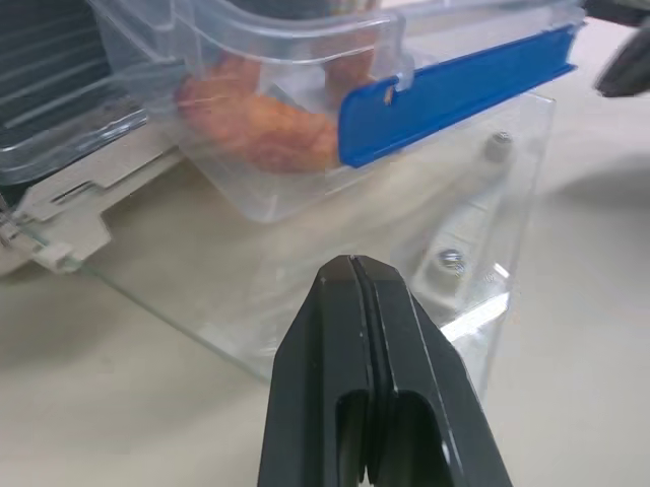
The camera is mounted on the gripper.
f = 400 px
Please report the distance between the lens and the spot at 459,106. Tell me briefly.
Depth: 0.160 m.
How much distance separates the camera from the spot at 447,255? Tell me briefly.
0.176 m, roughly.
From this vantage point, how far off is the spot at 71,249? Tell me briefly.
Maybe 0.135 m.
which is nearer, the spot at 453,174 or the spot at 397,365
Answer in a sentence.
The spot at 397,365 is nearer the lens.
